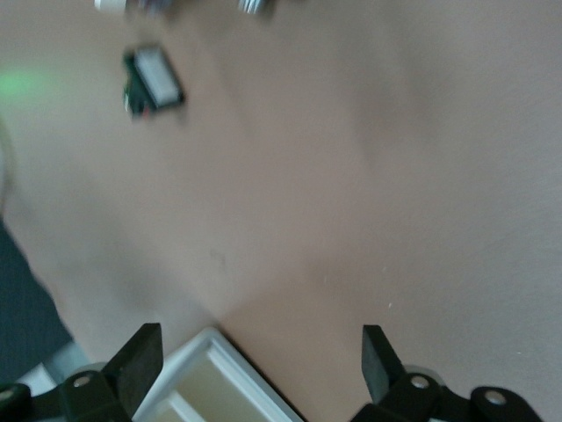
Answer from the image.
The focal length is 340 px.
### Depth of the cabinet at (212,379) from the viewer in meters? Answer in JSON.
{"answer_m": 0.405}

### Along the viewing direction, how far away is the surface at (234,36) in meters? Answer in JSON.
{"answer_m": 0.250}

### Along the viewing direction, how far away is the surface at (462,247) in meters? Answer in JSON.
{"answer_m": 0.236}

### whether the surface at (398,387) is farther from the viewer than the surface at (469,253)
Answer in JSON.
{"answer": false}

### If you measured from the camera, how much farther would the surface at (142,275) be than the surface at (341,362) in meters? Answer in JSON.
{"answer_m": 0.115}

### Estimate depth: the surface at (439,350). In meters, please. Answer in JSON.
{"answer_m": 0.282}

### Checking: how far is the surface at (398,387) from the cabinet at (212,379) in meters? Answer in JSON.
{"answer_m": 0.356}

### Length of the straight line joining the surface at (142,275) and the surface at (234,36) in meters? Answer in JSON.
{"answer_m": 0.340}

